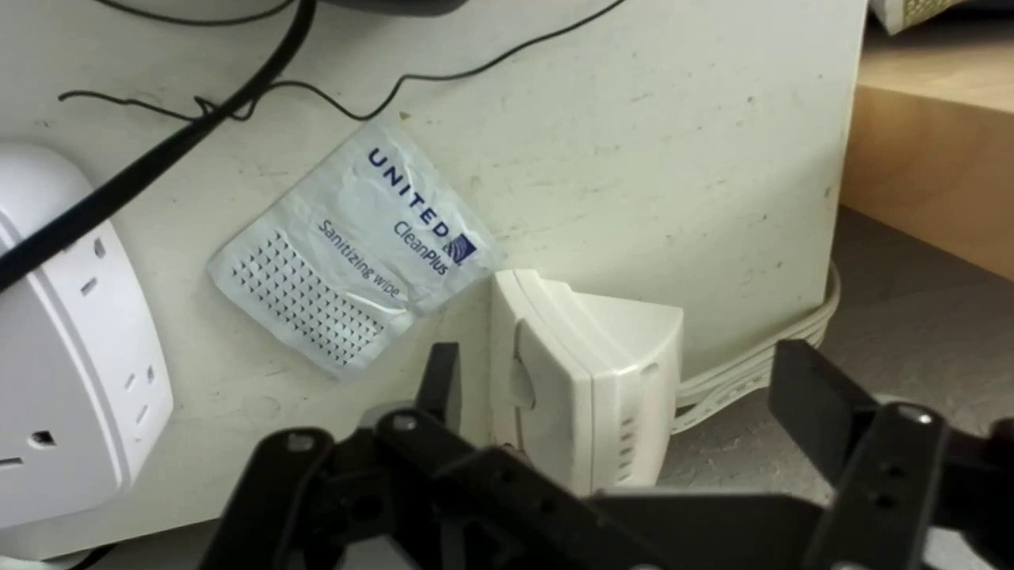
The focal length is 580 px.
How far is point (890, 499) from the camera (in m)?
0.085
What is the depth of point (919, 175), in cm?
21.0
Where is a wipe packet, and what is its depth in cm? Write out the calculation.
Pixel: (356, 245)
Edges: (269, 329), (445, 184)
Size in pixels = √((445 - 269)² + (329 - 184)²) = 228 px
Physical size ≈ 7.7 cm
Distance from the camera = focal length × physical size / size in pixels = 580 × 7.7 / 228 = 19.6 cm
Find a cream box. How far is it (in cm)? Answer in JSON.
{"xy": [555, 387], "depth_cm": 18.3}
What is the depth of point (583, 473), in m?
0.187
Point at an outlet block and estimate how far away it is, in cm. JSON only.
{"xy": [66, 355], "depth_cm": 15.1}
